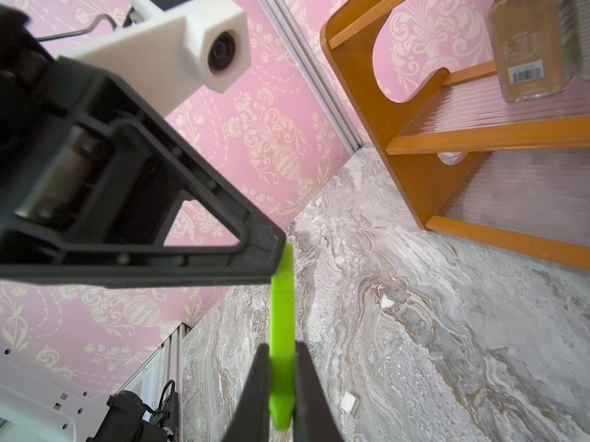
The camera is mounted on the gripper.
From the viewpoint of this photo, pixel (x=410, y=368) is 0.29m away.
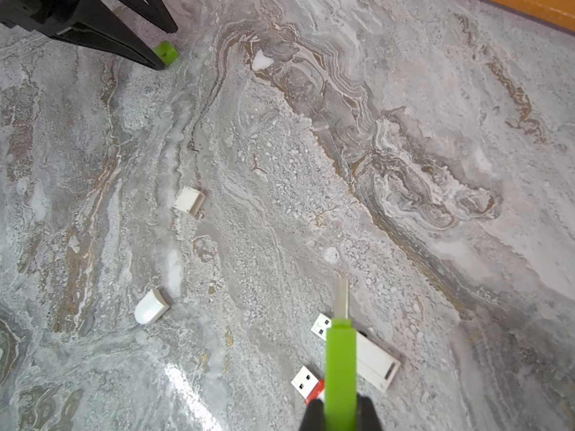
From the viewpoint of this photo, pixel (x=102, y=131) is 0.32m away.
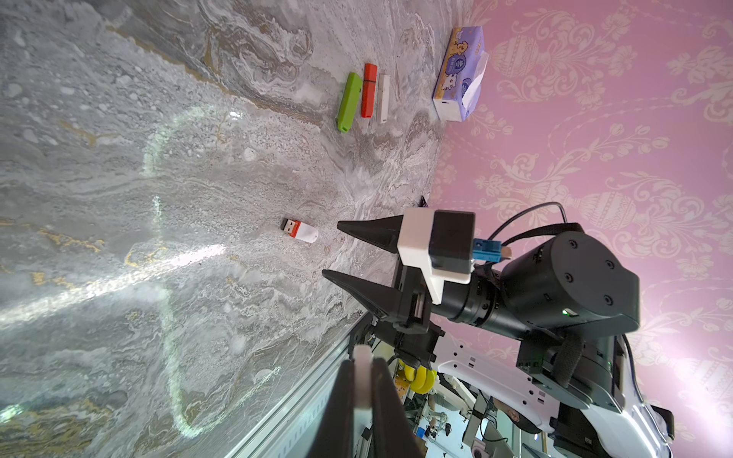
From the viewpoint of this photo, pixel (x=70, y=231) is 0.13m away.
